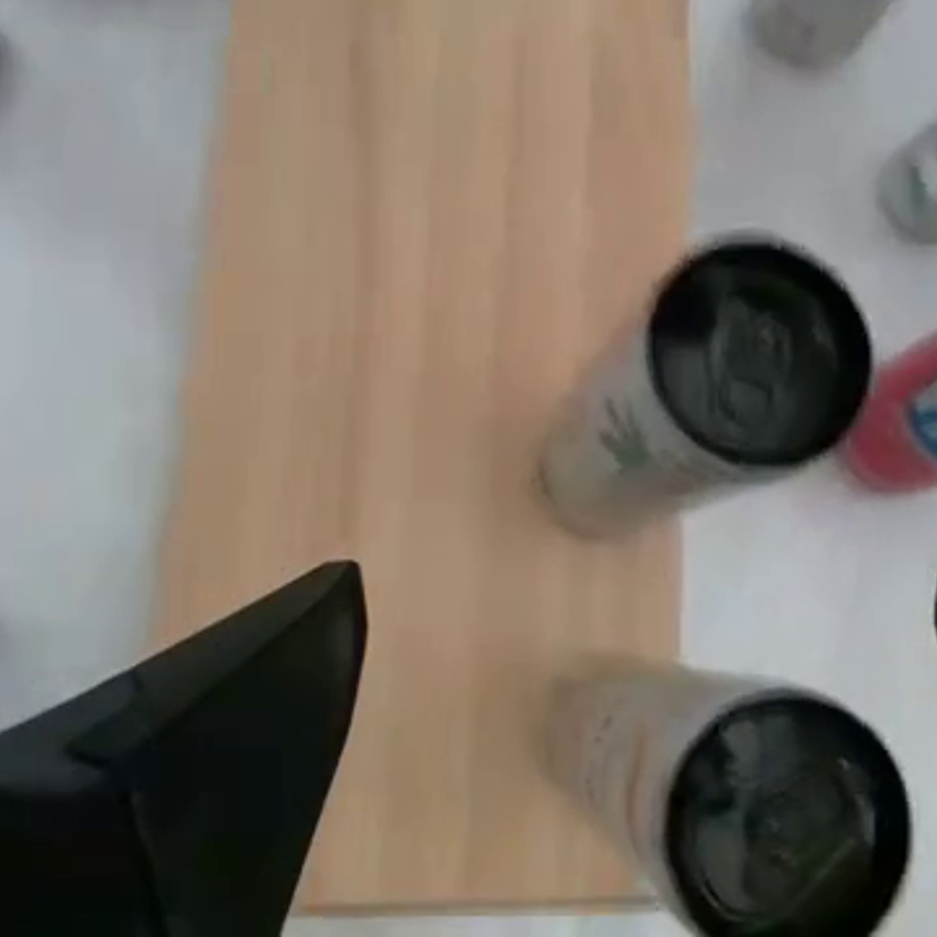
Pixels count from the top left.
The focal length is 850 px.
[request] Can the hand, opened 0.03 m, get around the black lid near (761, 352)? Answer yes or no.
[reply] no
